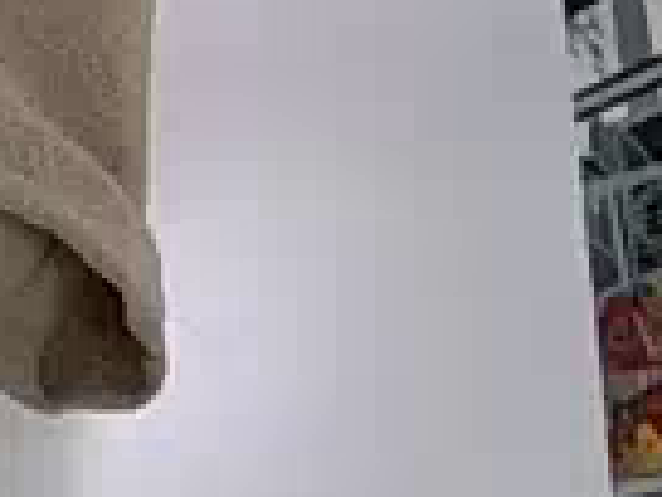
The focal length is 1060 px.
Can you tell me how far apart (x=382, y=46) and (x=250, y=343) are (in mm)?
210

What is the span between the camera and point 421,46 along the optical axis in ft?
1.819

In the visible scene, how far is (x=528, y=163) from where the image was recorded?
2.023 ft

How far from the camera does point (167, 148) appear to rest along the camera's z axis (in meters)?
0.363

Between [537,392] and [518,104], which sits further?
[518,104]

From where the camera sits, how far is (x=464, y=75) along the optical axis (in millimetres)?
587

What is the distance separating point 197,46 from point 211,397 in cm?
13.7

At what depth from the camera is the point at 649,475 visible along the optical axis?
1.510 m

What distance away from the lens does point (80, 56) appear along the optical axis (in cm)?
31.8

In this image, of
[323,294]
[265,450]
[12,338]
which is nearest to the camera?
[12,338]

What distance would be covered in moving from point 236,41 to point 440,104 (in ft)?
0.524

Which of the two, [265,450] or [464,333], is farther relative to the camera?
[464,333]

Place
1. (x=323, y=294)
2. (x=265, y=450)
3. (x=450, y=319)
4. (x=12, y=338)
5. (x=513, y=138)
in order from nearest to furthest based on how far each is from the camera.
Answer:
(x=12, y=338), (x=265, y=450), (x=323, y=294), (x=450, y=319), (x=513, y=138)

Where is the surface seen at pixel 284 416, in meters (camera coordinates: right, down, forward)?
(-0.017, 0.057, 0.367)

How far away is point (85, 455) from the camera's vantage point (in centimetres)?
29.2

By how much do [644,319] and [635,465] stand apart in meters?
0.219

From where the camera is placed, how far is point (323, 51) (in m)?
0.472

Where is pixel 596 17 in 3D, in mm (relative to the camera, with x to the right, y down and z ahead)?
(941, -835, 3866)

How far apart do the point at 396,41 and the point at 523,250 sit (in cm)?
12.8

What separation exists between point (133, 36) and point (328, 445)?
0.520ft

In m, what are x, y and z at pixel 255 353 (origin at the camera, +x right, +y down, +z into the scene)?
(-0.027, 0.035, 0.365)

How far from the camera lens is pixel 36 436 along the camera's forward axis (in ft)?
0.919
